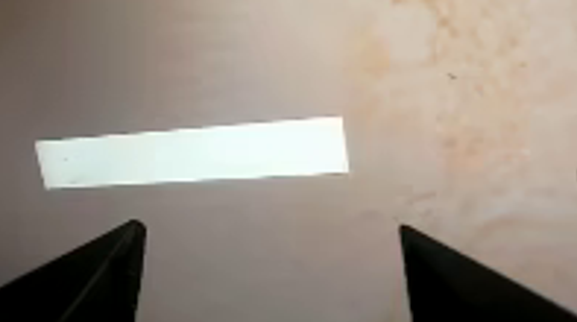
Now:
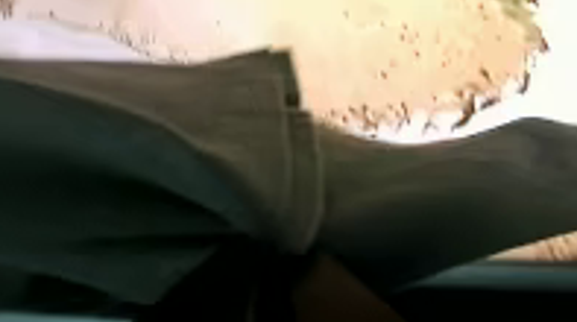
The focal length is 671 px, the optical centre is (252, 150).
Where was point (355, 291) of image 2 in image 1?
on the gripper
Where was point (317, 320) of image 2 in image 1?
on the gripper
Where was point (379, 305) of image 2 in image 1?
on the gripper
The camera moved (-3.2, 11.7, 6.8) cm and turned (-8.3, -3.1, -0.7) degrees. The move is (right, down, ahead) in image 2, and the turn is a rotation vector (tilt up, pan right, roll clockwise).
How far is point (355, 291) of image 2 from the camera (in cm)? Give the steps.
In image 1: it moves with the camera, so can't triangulate
Depth: about 12.2 cm
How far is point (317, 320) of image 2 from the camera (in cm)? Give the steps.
In image 1: it moves with the camera, so can't triangulate
Depth: about 11.2 cm
